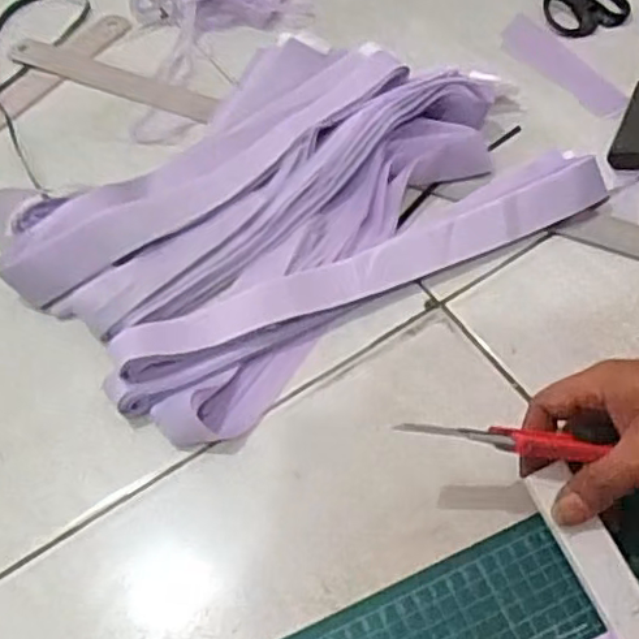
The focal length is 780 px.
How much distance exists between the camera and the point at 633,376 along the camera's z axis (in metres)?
0.40

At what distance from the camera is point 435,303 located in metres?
0.54

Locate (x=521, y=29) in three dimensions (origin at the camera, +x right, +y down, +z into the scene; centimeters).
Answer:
(17.9, -25.7, 68.0)

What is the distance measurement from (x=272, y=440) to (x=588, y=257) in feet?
0.84

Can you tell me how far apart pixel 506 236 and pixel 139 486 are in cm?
29.4

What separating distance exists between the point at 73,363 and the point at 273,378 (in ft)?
0.43

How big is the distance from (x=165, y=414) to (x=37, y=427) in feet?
0.26

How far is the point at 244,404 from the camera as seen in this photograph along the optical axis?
0.50m

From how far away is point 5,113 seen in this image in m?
0.67

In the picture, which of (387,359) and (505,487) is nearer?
(505,487)

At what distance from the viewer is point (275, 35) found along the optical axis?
699 mm

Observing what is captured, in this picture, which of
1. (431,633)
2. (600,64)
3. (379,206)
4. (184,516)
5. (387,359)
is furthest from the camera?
(600,64)

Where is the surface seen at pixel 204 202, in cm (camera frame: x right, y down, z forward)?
(-8.1, -8.5, 58.6)

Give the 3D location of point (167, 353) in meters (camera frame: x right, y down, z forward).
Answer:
(-0.092, 0.021, 0.500)

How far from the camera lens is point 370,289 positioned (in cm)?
53.4

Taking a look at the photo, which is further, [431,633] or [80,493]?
[80,493]

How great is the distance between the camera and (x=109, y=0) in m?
0.75

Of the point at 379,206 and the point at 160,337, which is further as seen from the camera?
the point at 379,206

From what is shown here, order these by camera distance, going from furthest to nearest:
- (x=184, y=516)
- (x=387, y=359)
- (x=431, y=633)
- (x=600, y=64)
(x=600, y=64), (x=387, y=359), (x=184, y=516), (x=431, y=633)

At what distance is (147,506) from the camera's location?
47.3 cm

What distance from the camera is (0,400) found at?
0.53m

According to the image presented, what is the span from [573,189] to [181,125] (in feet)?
1.03

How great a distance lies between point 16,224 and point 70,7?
28.4 cm
